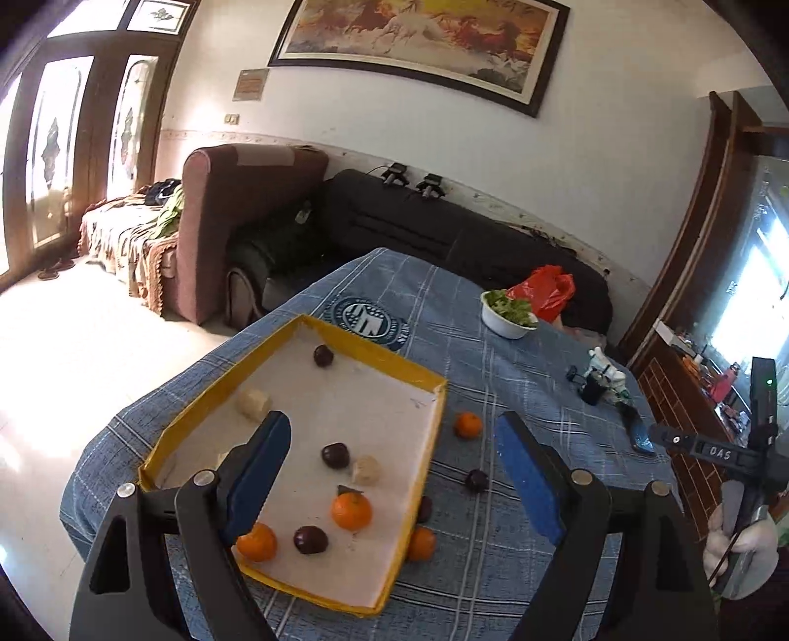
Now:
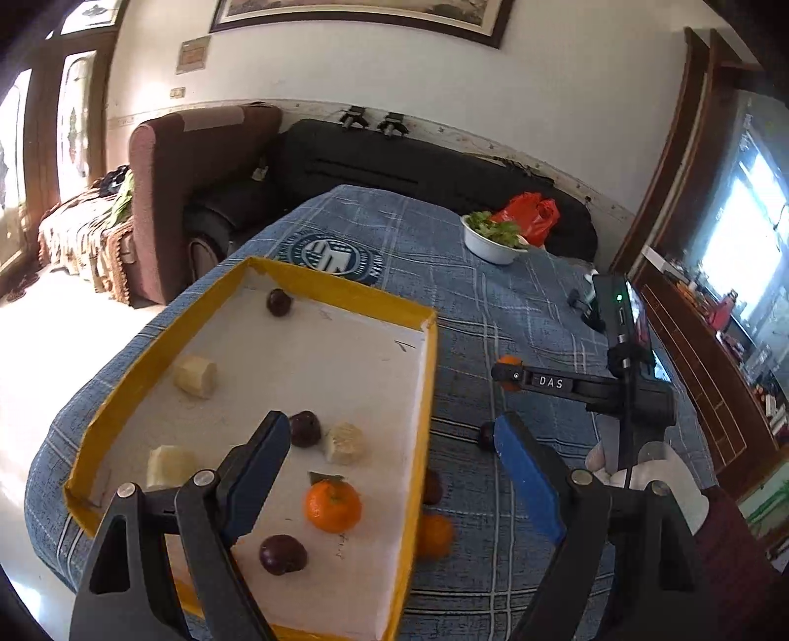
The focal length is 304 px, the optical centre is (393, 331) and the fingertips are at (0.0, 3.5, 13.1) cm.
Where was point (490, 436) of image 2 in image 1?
[475, 480]
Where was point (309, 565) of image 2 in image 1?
[328, 551]
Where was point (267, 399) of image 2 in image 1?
[309, 429]
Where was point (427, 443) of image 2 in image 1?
[426, 478]
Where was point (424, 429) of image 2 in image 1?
[425, 468]
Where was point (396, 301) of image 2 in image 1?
[415, 367]
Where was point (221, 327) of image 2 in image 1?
[276, 368]
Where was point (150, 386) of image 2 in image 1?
[217, 405]
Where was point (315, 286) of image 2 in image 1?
[351, 346]
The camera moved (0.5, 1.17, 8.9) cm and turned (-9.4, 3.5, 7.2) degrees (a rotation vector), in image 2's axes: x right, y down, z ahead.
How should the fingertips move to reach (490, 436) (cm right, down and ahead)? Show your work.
Match in image 1: (475, 480)
Lens distortion: too large to triangulate
Depth by eye ≈ 25.0 cm
Right of the camera ≈ 8.6 cm
Down from the camera ≈ 9.4 cm
From the fingertips = (right, down, depth) − fingertips = (8.6, 9.4, 25.0) − (0.0, 3.5, 13.1) = (8.6, 5.9, 11.9) cm
Is that point where the fingertips would close? no
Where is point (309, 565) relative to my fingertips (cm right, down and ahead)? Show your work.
Match in image 1: (328, 551)
Lens distortion: large, but it mostly cancels out here
With the camera's turn undone = (328, 551) rotated by (9.4, -3.5, -7.2) degrees = (339, 491)
Disparity in y = 491 − 565 = -74 px
Pixels from centre = 491 − 331 = 160 px
Depth = (focal length × move down − pixels from centre × move ahead) / disparity = (304 × 1.17 − 160 × 8.9) / (-74) = (355.68 − 1424) / (-74) = -1068.32 / (-74) = 14.4 cm
Right of the camera ≈ -5.2 cm
Down from the camera ≈ 14.7 cm
From the fingertips = (right, down, depth) − fingertips = (-5.2, 14.7, 14.4) − (0.0, 3.5, 13.1) = (-5.2, 11.2, 1.3) cm
Is that point where the fingertips would close? no
